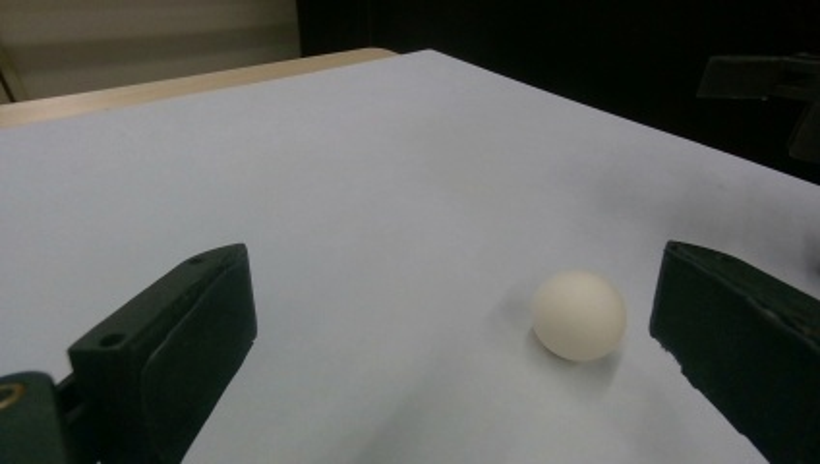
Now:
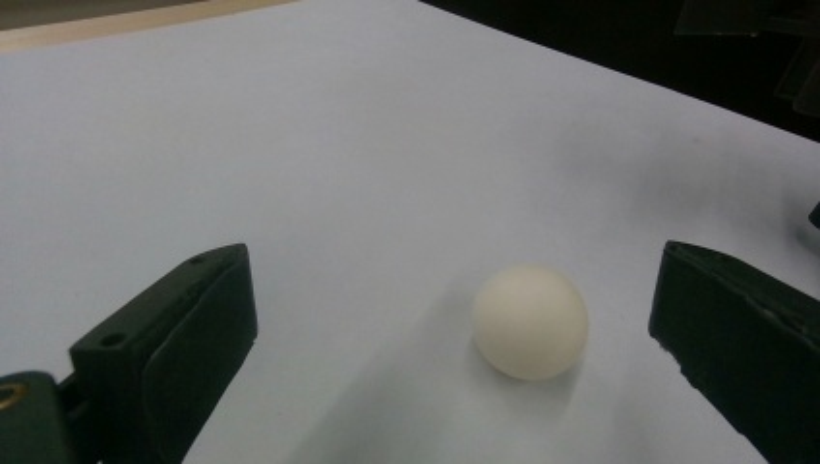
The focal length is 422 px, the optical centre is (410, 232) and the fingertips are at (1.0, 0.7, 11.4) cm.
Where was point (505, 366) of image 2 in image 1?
[559, 349]
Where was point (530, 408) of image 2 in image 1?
[579, 385]
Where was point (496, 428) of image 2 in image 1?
[551, 398]
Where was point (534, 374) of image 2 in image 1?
[584, 355]
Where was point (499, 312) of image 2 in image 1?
[555, 305]
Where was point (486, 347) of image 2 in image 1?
[543, 334]
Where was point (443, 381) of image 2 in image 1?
[508, 361]
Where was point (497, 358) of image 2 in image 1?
[553, 343]
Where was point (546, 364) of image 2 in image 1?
[594, 348]
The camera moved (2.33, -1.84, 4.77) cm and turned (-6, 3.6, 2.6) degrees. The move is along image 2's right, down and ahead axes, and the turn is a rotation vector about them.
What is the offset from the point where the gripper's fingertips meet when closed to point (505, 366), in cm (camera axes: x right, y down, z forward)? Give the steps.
Same point in image 1: (559, 349)
Lens distortion: small
Without the rotation = (559, 349) rotated by (6, -3.6, -2.6) degrees = (531, 295)
Disparity in y = 295 − 366 = -71 px
Pixels from centre = 295 − 232 = 63 px
Depth = (focal length × move down − pixels from centre × move ahead) ÷ disparity = (422 × (-1.84) − 63 × 4.77) ÷ (-71) = (-776.48 − 300.51) ÷ (-71) = -1076.99 ÷ (-71) = 15.2 cm
Right of the camera = (x − centre x) × depth ÷ focal length = (505 − 410) × 15.2 ÷ 422 = 3.4 cm
Down from the camera = (y − centre y) × depth ÷ focal length = (366 − 232) × 15.2 ÷ 422 = 4.8 cm
Offset = (right, down, depth) − fingertips = (3.4, 4.8, 15.2) − (1.0, 0.7, 11.4) = (2.4, 4.1, 3.8) cm
Between the fingers? no
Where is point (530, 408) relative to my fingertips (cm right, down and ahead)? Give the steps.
Same point in image 1: (579, 385)
Lens distortion: small
Without the rotation = (579, 385) rotated by (6, -3.6, -2.6) degrees = (550, 327)
Disparity in y = 327 − 408 = -81 px
Pixels from centre = 327 − 232 = 95 px
Depth = (focal length × move down − pixels from centre × move ahead) ÷ disparity = (422 × (-1.84) − 95 × 4.77) ÷ (-81) = (-776.48 − 453.15) ÷ (-81) = -1229.63 ÷ (-81) = 15.2 cm
Right of the camera = (x − centre x) × depth ÷ focal length = (530 − 410) × 15.2 ÷ 422 = 4.3 cm
Down from the camera = (y − centre y) × depth ÷ focal length = (408 − 232) × 15.2 ÷ 422 = 6.3 cm
Offset = (right, down, depth) − fingertips = (4.3, 6.3, 15.2) − (1.0, 0.7, 11.4) = (3.3, 5.6, 3.8) cm
Between the fingers? no
